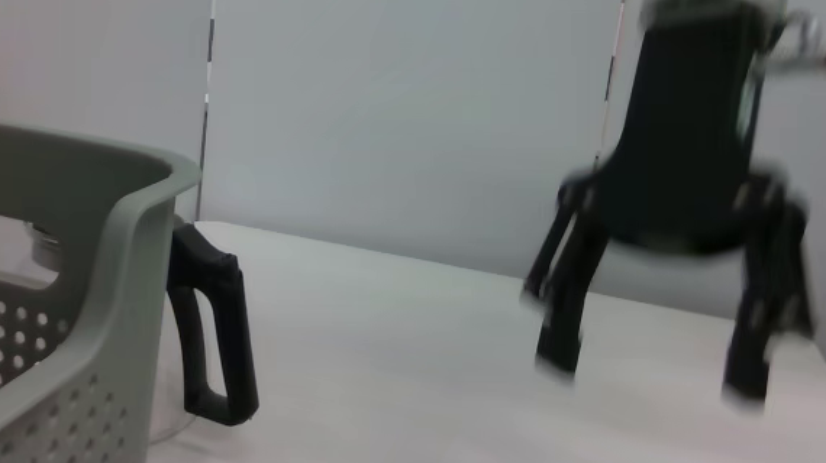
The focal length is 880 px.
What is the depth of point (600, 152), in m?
0.819
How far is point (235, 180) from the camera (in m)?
0.898
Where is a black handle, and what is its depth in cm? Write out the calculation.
Pixel: (200, 268)
Opposite edges: (198, 233), (222, 422)
Span in the image = sqrt((222 - 198)^2 + (422 - 233)^2) = 191 px
Actual span ≈ 10.4 cm
Depth = focal length * actual span / span in the image = 880 * 10.4 / 191 = 47.9 cm
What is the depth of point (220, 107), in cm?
89.1
